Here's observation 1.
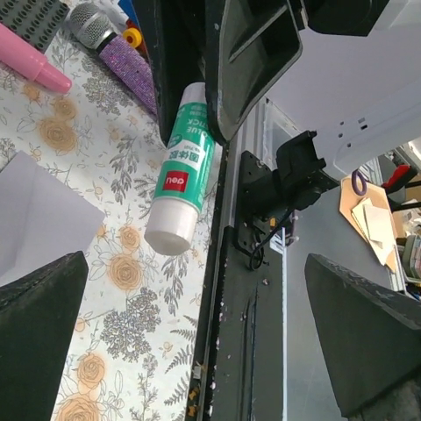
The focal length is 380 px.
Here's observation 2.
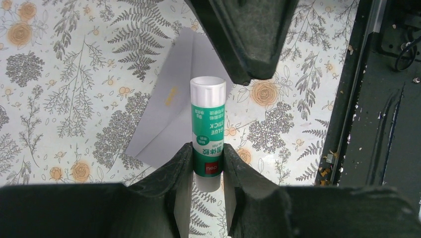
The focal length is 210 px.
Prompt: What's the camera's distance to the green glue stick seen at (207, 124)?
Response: 12.4 centimetres

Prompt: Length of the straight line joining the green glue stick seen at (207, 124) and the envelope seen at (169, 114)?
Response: 21.6 centimetres

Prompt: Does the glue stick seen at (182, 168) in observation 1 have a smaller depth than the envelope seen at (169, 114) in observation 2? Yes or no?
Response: yes

